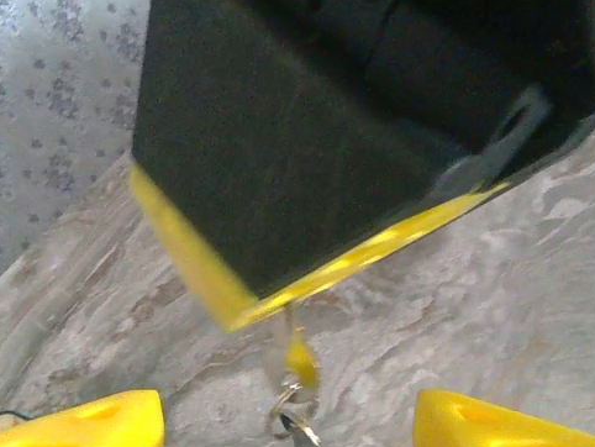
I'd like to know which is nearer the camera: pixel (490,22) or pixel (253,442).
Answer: pixel (490,22)
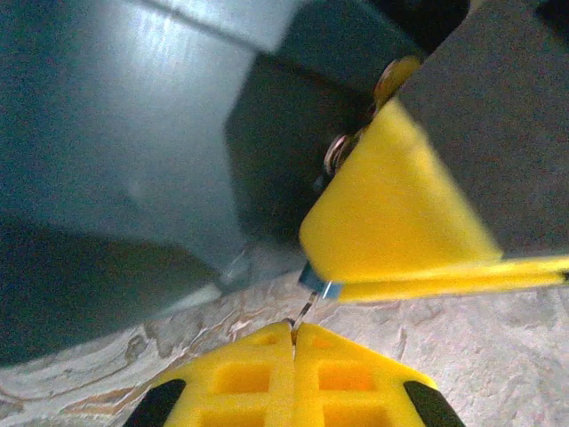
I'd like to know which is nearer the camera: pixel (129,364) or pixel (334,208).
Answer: pixel (334,208)
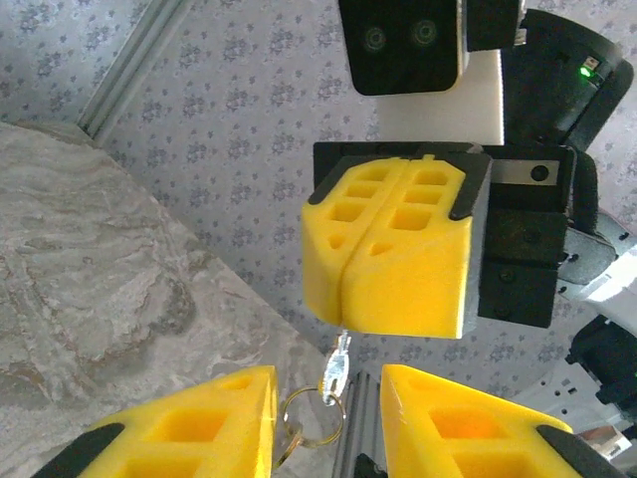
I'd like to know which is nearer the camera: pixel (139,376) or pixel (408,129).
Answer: pixel (408,129)
